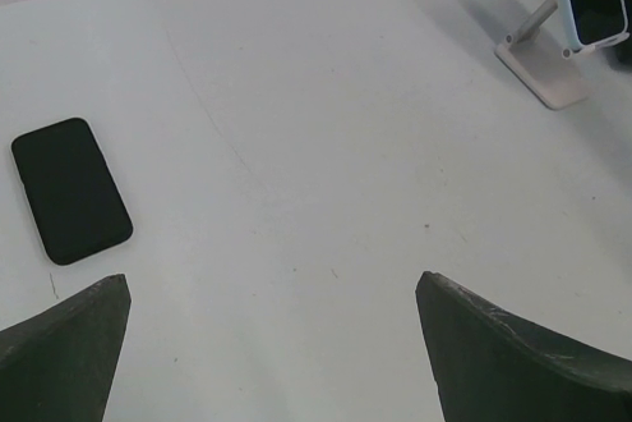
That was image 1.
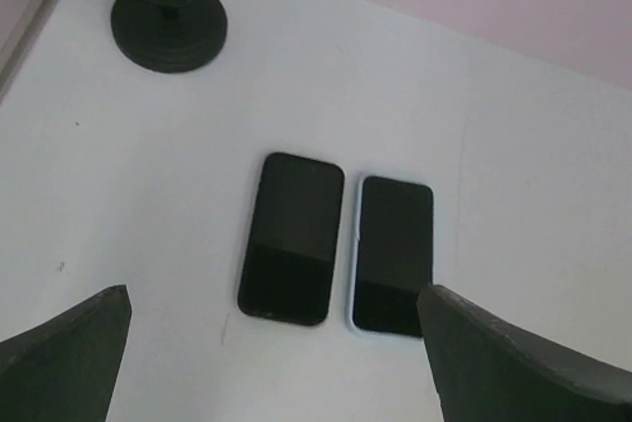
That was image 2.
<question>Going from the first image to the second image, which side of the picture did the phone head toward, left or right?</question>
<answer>right</answer>
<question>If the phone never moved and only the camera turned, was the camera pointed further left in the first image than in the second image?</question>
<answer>no</answer>
